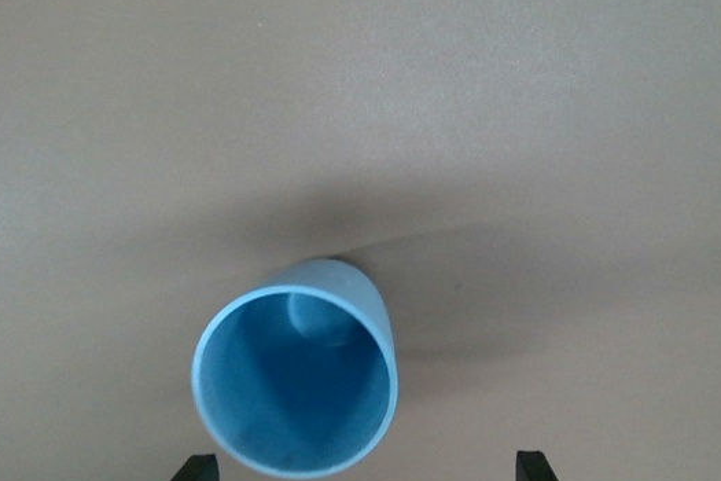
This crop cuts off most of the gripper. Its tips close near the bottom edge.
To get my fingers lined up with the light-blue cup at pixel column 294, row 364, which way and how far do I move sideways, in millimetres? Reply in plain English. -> The lateral shift required before the jaws line up with the light-blue cup at pixel column 294, row 364 is 47 millimetres left.
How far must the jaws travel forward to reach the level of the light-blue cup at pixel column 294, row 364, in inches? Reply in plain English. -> Only counting the approach direction, the light-blue cup at pixel column 294, row 364 is forward of the fingertip plane by 4.9 inches.
